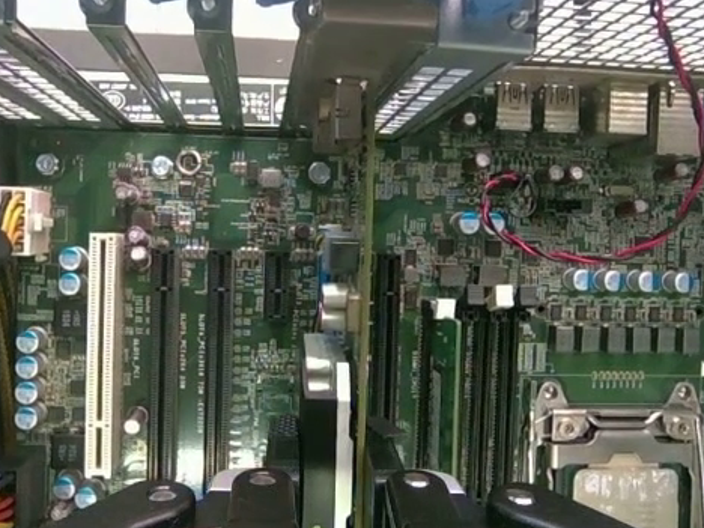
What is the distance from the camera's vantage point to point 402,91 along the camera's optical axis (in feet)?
0.508

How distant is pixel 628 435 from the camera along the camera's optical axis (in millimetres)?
241

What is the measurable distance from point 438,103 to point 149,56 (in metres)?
0.078

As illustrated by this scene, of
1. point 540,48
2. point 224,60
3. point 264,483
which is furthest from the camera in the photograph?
point 540,48

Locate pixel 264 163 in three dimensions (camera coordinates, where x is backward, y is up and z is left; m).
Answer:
(-0.220, 0.038, 0.033)

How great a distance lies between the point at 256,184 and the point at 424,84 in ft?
0.300

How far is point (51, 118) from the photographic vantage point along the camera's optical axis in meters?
0.191

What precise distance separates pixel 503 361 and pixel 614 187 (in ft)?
0.267

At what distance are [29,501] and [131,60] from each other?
15.3 centimetres

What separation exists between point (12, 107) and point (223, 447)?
13.9 cm

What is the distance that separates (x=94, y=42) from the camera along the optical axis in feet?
0.397

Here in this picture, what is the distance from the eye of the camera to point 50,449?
0.208 meters

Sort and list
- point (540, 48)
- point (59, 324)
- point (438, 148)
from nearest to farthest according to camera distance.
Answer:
point (540, 48) < point (59, 324) < point (438, 148)

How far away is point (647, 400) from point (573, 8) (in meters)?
0.163

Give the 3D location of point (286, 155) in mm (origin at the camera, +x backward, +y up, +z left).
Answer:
(-221, 41, 25)

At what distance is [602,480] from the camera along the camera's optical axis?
238 millimetres

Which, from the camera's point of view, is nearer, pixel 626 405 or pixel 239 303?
pixel 239 303

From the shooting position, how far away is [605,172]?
0.783 feet

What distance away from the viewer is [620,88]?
8.25 inches

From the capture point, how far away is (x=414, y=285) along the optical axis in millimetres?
230

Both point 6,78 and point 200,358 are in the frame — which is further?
point 200,358

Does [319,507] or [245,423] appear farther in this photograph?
[245,423]

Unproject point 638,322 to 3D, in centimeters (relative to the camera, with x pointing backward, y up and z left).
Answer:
(-24.4, -2.3, -11.3)
